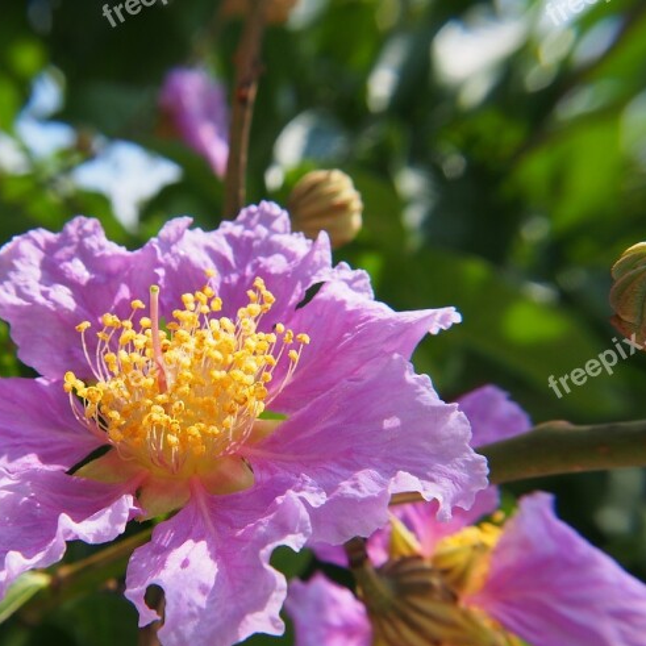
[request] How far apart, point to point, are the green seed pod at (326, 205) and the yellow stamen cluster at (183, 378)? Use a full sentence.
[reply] Taking depth into account, the green seed pod at (326, 205) and the yellow stamen cluster at (183, 378) are 1.0 inches apart.
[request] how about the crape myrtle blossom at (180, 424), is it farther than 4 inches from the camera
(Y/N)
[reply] Y.
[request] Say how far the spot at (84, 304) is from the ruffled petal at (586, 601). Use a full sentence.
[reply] The ruffled petal at (586, 601) lies at a distance from the spot at (84, 304) of about 2.6 inches.
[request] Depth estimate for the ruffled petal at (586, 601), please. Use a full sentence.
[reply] In this image, the depth of the ruffled petal at (586, 601) is roughly 6.4 inches.
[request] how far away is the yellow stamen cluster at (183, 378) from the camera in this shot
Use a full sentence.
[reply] By my estimate, the yellow stamen cluster at (183, 378) is 6.1 inches from the camera.
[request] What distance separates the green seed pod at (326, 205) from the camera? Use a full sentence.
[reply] In camera coordinates, the green seed pod at (326, 205) has a depth of 6.3 inches.
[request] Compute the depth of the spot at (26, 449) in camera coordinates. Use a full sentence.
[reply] The estimated depth of the spot at (26, 449) from the camera is 5.8 inches.
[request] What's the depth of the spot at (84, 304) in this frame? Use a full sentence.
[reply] The camera is separated from the spot at (84, 304) by 6.1 inches.
